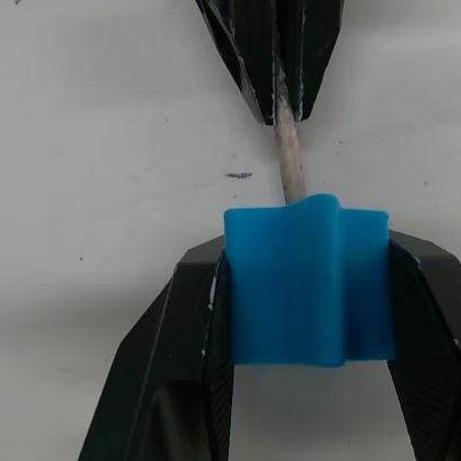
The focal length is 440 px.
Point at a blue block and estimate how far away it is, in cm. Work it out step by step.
Location: (308, 261)
Edge pixels: (305, 200), (312, 364)
Size in pixels = √((312 − 305)² + (364 − 200)²) = 164 px
Real size ≈ 2.8 cm
Distance from the camera = focal length × real size ÷ size in pixels = 440 × 2.8 ÷ 164 = 7.5 cm
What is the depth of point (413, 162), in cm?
10.6
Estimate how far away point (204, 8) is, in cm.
8.9
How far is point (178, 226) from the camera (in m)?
0.105
